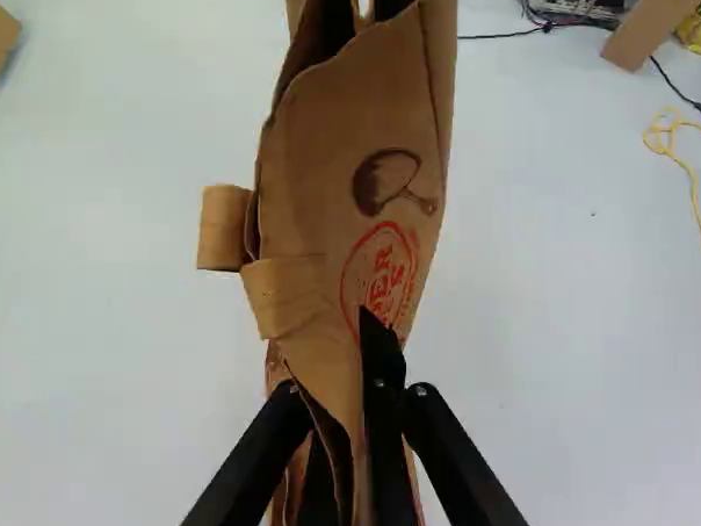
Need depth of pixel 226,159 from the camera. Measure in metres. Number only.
1.080
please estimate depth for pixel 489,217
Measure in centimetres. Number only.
101.1
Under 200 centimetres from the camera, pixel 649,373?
Yes.
